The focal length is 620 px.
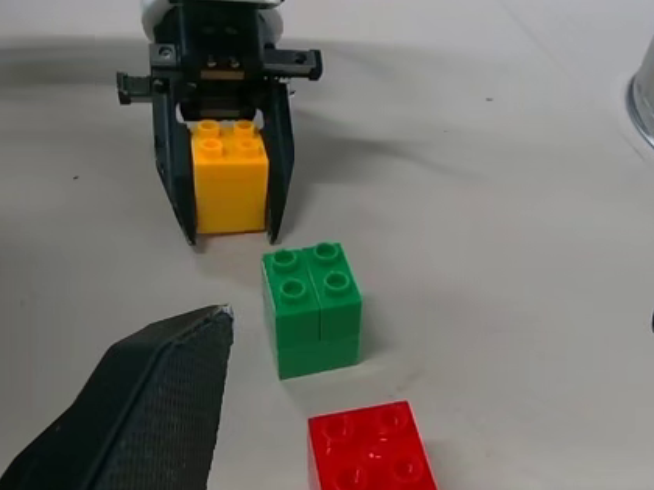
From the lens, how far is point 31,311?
24.2cm

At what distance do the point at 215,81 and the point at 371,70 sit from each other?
0.148m

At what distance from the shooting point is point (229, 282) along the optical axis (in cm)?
25.6

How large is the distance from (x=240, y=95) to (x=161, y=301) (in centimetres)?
9.7

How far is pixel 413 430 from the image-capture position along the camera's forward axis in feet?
0.568

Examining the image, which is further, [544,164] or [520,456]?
[544,164]

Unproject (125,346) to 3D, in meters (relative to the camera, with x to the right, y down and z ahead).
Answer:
(-0.025, 0.013, 0.079)

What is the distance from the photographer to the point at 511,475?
0.647 feet

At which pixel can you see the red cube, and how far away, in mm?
(371, 479), 164 mm

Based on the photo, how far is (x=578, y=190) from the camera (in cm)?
31.7

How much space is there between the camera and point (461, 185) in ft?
1.021

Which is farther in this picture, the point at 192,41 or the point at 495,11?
the point at 495,11

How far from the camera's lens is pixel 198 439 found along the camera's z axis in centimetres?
8.5

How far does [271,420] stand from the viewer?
212 millimetres

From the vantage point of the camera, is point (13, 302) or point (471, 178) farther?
point (471, 178)

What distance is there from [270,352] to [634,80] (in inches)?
13.04

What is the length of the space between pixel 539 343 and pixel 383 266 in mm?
72

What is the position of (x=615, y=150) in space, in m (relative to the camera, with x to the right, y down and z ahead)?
(0.170, -0.056, 0.348)
